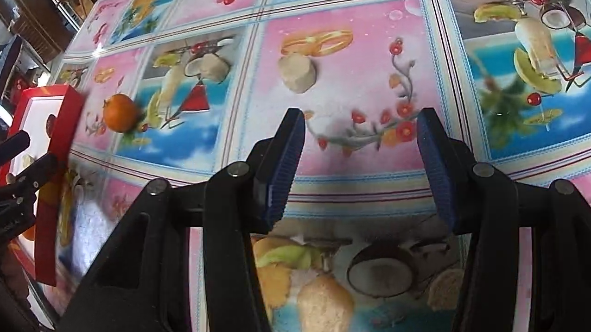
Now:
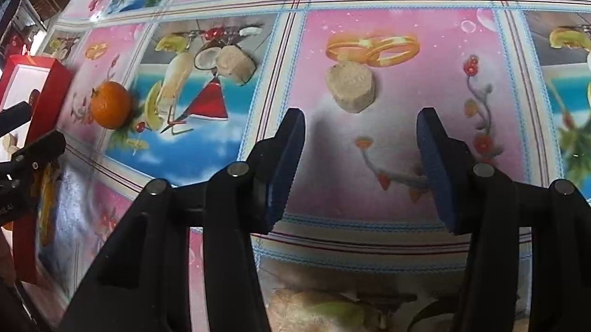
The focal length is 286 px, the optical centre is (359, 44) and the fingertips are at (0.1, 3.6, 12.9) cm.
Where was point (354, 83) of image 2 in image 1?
[295, 68]
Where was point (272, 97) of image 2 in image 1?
[241, 88]
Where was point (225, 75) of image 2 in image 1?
[207, 77]
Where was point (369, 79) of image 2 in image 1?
[306, 64]
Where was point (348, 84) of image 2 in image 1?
[291, 69]
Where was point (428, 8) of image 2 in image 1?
[363, 4]
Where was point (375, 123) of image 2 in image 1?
[316, 99]
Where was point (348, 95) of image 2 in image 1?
[291, 77]
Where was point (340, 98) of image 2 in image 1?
[285, 81]
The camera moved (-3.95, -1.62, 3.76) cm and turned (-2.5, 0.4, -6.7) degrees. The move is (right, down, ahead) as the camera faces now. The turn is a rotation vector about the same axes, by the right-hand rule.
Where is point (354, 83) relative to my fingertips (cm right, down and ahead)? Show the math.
Same point in image 1: (295, 68)
Lens distortion: small
Corrected for the turn = (295, 68) rotated by (2.5, -0.4, 6.7) degrees = (291, 48)
Shift in x = 291 - 354 = -63 px
Pixels from centre = 291 - 359 = -68 px
Depth = (focal length * move right - pixels from centre * move ahead) / shift = (286 * (-3.95) - (-68) * 3.76) / (-63) = (-1129.7 - (-255.68)) / (-63) = -874.02 / (-63) = 13.9 cm
Right of the camera = (x - centre x) * depth / focal length = (354 - 359) * 13.9 / 286 = -0.2 cm
Down from the camera = (y - centre y) * depth / focal length = (83 - 44) * 13.9 / 286 = 1.9 cm
From the fingertips = (right, down, depth) - fingertips = (-0.2, 1.9, 13.9) - (0.1, 3.6, 12.9) = (-0.3, -1.7, 1.0) cm
Between the fingers? maybe
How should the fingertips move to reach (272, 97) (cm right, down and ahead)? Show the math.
Same point in image 1: (241, 88)
Lens distortion: too large to triangulate
Depth ≈ 15.5 cm
Right of the camera ≈ -4.9 cm
Down from the camera ≈ 3.0 cm
From the fingertips = (right, down, depth) - fingertips = (-4.9, 3.0, 15.5) - (0.1, 3.6, 12.9) = (-5.0, -0.6, 2.6) cm
Between the fingers? no
